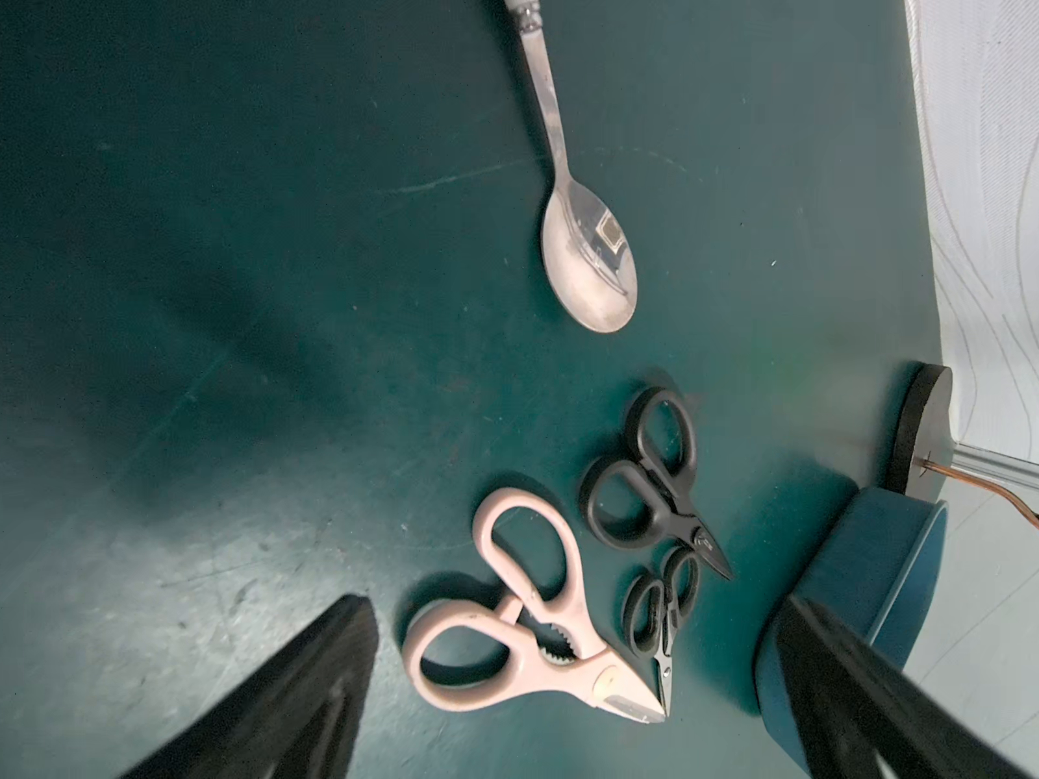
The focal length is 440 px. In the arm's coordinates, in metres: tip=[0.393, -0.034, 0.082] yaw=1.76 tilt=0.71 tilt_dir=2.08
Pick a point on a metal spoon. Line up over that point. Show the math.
Metal spoon: at (589, 270)
Spot straight below the gripper: (445, 492)
Offset right in the image ~ 0.049 m
Offset up in the image ~ 0.069 m
Image right, in the arm's axes = (cos(yaw), sin(yaw)) = (cos(1.76), sin(1.76)) = (-0.188, 0.982)
Image up, in the arm's axes = (-sin(yaw), cos(yaw)) = (-0.982, -0.188)
Move = offset right * image right + offset up * image up = 0.049 * (-0.188, 0.982) + 0.069 * (-0.982, -0.188) = (-0.077, 0.035) m
New position = tip + move = (0.393, -0.034) + (-0.077, 0.035) = (0.316, 0.001) m
Length of the move = sqrt((-0.077)**2 + 0.035**2) = 0.085 m
Lined up before the move (within 0.02 m)? 0.085 >= 0.02, so no
